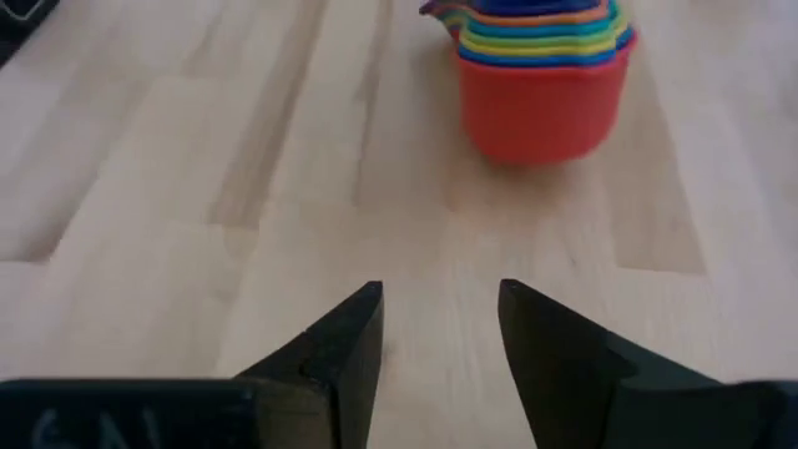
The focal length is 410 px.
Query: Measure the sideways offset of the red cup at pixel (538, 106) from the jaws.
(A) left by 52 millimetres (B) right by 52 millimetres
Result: B
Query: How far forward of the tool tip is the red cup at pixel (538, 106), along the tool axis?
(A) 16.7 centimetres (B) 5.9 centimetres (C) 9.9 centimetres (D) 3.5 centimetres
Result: C
